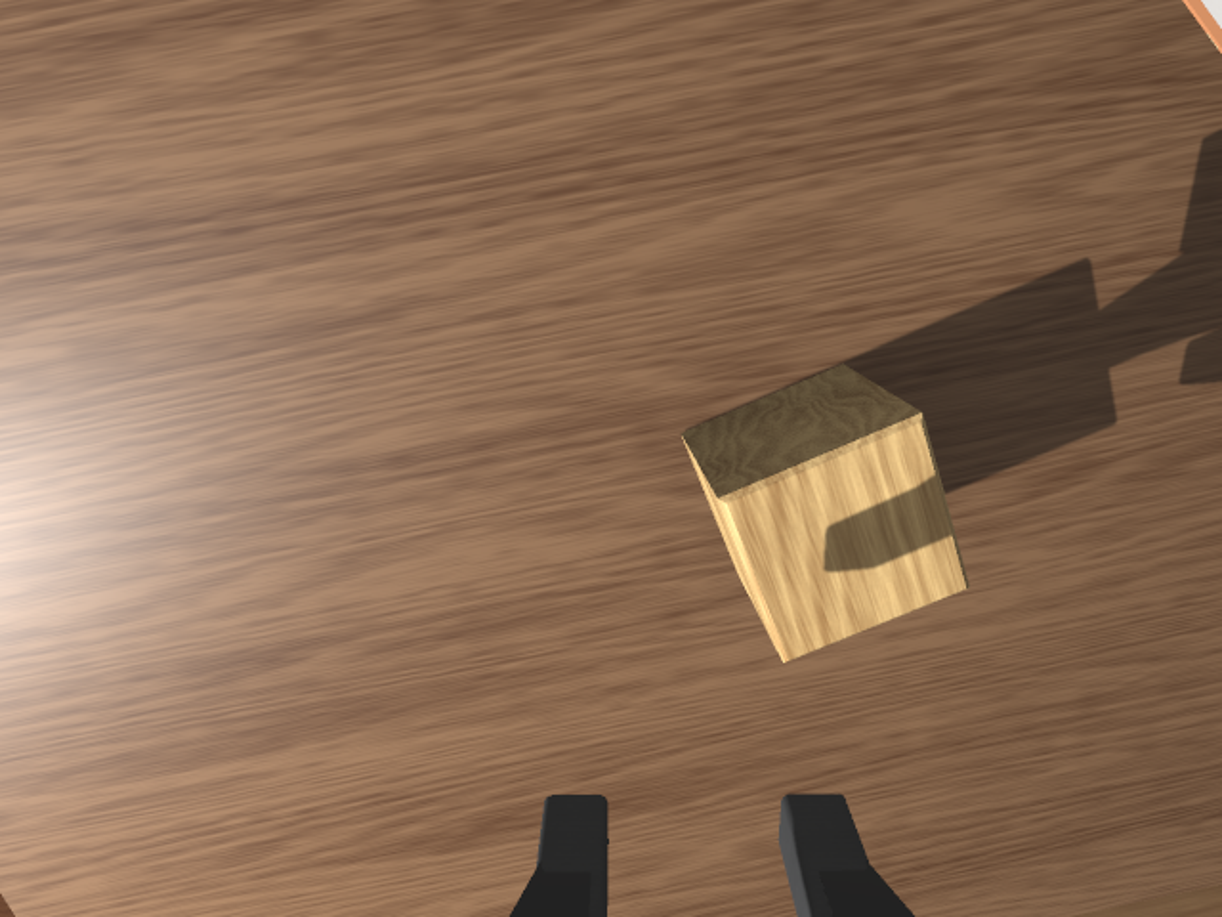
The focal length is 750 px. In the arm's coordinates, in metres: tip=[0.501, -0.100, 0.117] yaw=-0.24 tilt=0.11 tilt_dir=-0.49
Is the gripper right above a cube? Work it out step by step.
Cube: at (829, 509)
Going straight down, the gripper lands at: (628, 555)
Offset right in the image ≈ 0.034 m
Offset up in the image ≈ 0.029 m
Image right, in the arm's axes = (cos(yaw), sin(yaw)) = (cos(-0.24), sin(-0.24)) = (0.971, -0.238)
Image up, in the arm's axes = (-sin(yaw), cos(yaw)) = (0.238, 0.971)
Move = offset right × image right + offset up × image up = 0.034 × (0.971, -0.238) + 0.029 × (0.238, 0.971) = (0.040, 0.020) m
Goal = tip + move = (0.501, -0.100) + (0.040, 0.020) = (0.541, -0.080) m
Length of the move = √(0.040² + 0.020²) = 0.045 m
Lined up (within 0.02 m)? 0.045 ≥ 0.02, so no
